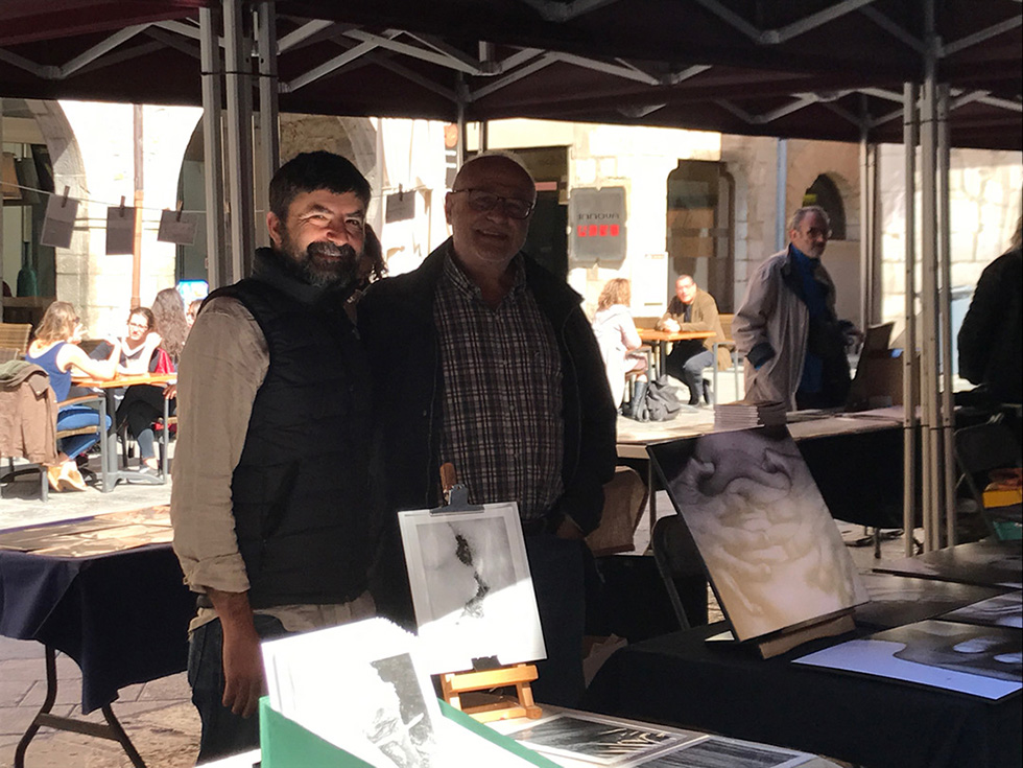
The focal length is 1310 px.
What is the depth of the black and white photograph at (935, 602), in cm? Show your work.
Edge pixels: (863, 574), (1004, 592)
True span ~ 22.9 cm
Apparent span = sqrt((1004 - 863)**2 + (592 - 574)**2) = 142 px
Distance from the camera = focal length * true span / apparent span = 1310 * 22.9 / 142 = 211.3 cm
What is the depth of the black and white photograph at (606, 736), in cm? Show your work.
Edge pixels: (508, 733), (703, 736)
True span ~ 22.2 cm
Apparent span = sqrt((703 - 508)**2 + (736 - 733)**2) = 195 px
Distance from the camera = focal length * true span / apparent span = 1310 * 22.2 / 195 = 149.1 cm
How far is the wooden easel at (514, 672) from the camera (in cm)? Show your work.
Edge pixels: (448, 463), (478, 721)
True span ~ 29.4 cm
Apparent span = sqrt((478 - 448)**2 + (721 - 463)**2) = 260 px
Distance from the camera = focal length * true span / apparent span = 1310 * 29.4 / 260 = 148.1 cm
